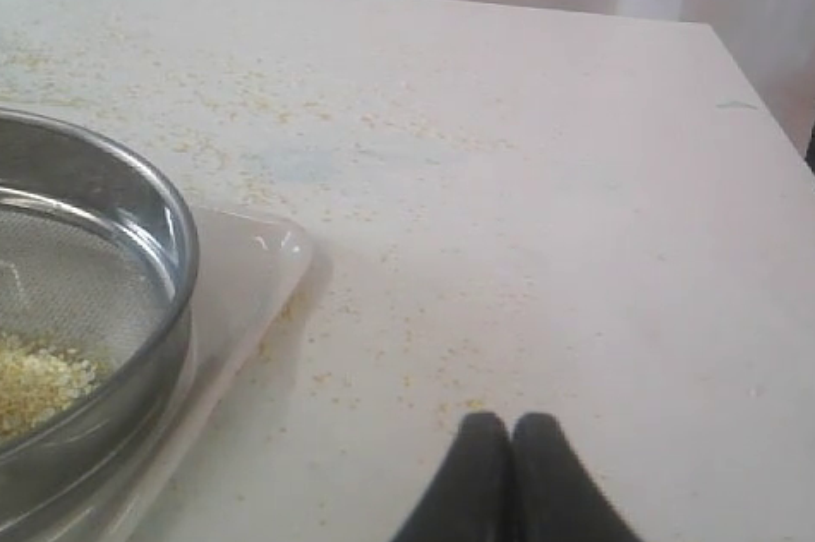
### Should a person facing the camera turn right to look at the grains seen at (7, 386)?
Yes

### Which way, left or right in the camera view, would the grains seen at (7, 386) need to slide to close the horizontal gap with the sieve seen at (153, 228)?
Right

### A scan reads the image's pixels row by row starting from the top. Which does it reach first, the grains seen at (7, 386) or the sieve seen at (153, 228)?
The sieve

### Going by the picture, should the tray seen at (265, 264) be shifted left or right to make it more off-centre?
Left

